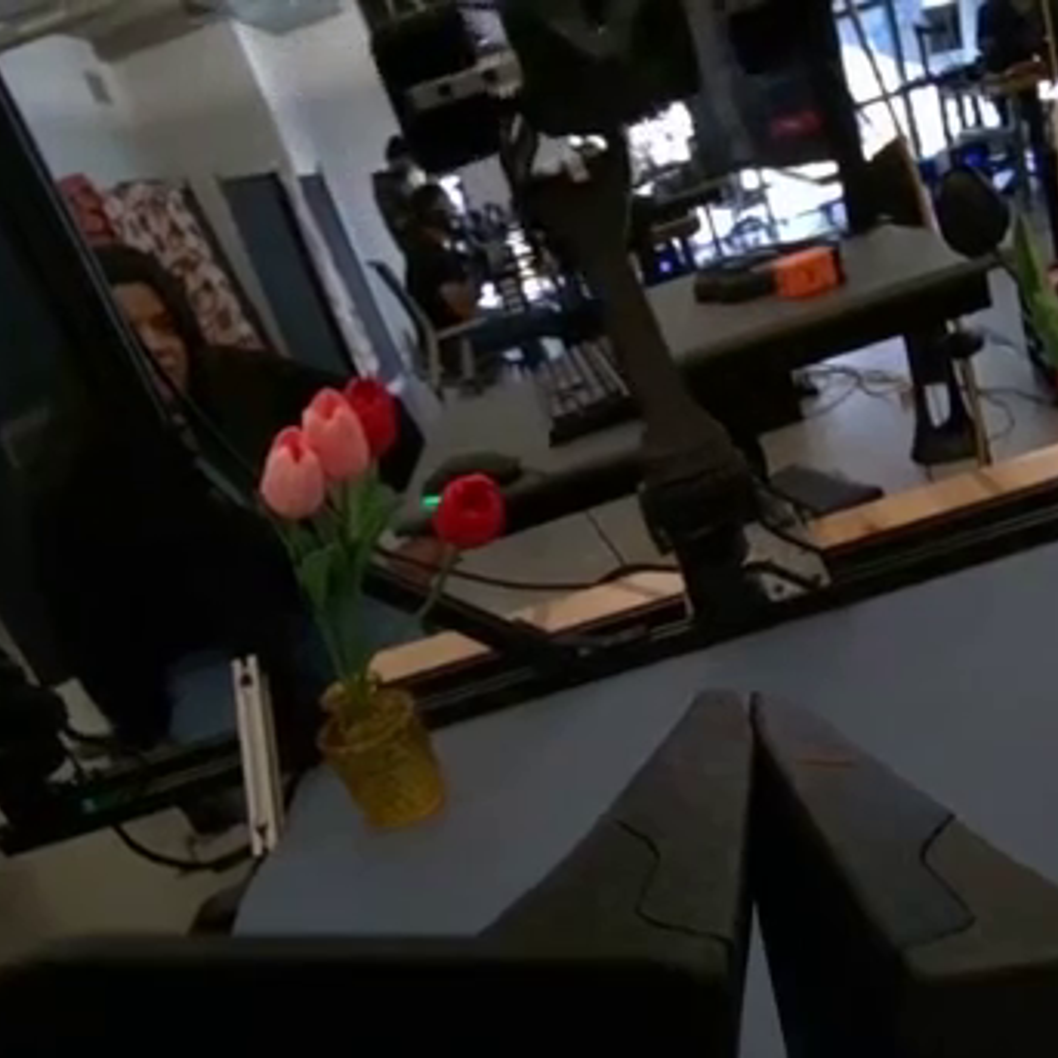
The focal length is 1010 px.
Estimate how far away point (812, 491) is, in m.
2.40
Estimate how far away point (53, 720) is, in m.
0.84
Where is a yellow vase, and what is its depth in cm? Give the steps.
Pixel: (377, 744)
Opposite edges: (360, 703), (404, 821)
Span in the image = sqrt((404 - 360)^2 + (821 - 703)^2) = 126 px
Physical span ≈ 8.8 cm
Distance = focal length * physical span / span in the image = 1010 * 8.8 / 126 = 70.5 cm
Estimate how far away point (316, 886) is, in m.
0.66
